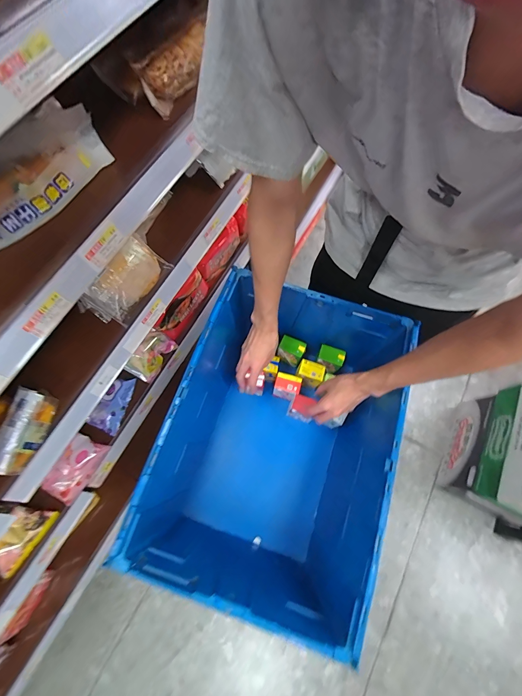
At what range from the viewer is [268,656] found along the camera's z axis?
98.5 centimetres

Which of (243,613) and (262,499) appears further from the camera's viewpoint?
(262,499)

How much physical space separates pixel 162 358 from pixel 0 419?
0.383 metres

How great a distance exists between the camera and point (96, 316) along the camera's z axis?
2.035ft

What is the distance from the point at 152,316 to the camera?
25.75 inches

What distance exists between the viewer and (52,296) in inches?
16.18

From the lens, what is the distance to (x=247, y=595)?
0.637m

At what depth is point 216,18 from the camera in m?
0.243

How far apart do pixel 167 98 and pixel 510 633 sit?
1752 mm

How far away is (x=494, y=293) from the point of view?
1.838 feet

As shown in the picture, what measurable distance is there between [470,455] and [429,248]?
0.867 metres

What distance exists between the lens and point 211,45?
26.1 centimetres

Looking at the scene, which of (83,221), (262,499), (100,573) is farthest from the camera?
(100,573)

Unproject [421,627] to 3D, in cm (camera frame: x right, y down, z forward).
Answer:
(53.6, 93.6, 102.6)

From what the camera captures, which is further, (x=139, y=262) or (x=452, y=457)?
(x=452, y=457)

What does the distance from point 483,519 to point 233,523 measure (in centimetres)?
98.2

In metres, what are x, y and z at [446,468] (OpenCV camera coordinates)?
(0.675, 0.442, 1.120)

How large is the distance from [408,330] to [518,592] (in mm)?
1126

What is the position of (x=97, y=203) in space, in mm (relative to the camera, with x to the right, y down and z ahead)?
(-237, -209, 440)

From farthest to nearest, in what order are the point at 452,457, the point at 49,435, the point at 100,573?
the point at 452,457
the point at 100,573
the point at 49,435

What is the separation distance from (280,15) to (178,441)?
1.964 ft

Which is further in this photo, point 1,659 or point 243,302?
point 1,659

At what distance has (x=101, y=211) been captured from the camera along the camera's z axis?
43.8cm
